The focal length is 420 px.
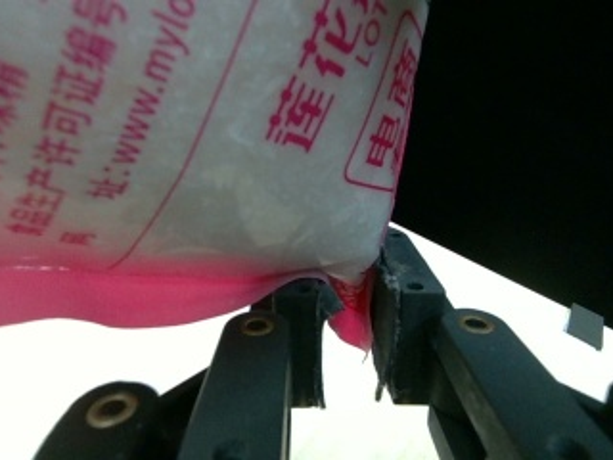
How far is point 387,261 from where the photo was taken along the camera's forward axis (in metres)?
0.087

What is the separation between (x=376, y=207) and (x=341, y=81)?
0.026 m

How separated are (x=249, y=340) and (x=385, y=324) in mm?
29

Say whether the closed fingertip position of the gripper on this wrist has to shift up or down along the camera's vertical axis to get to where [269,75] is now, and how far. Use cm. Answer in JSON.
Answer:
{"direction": "up", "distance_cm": 2.8}

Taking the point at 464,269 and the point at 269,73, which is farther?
the point at 464,269

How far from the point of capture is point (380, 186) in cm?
7.8

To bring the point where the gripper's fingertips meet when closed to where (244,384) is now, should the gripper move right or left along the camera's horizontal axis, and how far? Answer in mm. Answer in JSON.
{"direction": "left", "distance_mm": 18}

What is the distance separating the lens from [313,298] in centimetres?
7.7

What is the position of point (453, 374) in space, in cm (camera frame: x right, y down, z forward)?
(2.3, 2.3, 6.5)

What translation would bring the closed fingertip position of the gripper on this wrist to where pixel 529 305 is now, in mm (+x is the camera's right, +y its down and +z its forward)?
(147, 46, 178)

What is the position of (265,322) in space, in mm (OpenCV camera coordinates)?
(-7, 16, 72)

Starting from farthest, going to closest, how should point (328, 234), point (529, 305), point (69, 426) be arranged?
1. point (529, 305)
2. point (328, 234)
3. point (69, 426)

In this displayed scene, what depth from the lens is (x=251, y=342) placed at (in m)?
0.066

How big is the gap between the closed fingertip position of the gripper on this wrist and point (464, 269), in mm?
229

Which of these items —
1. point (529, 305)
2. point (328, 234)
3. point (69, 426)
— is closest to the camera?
point (69, 426)

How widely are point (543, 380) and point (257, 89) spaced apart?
2.18 inches

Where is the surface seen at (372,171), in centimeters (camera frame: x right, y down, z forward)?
(1.2, -1.1, 7.5)

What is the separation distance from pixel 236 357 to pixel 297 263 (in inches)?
0.92

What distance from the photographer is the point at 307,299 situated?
77 millimetres

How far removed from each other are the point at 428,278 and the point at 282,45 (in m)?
0.051

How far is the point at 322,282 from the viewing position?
0.085 meters

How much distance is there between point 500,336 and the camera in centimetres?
6.8

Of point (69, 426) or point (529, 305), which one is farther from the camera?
point (529, 305)

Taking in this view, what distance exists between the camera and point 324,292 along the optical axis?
85 mm

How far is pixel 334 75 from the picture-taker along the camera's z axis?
2.39 inches

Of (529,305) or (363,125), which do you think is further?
(529,305)

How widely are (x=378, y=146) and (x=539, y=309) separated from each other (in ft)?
0.897
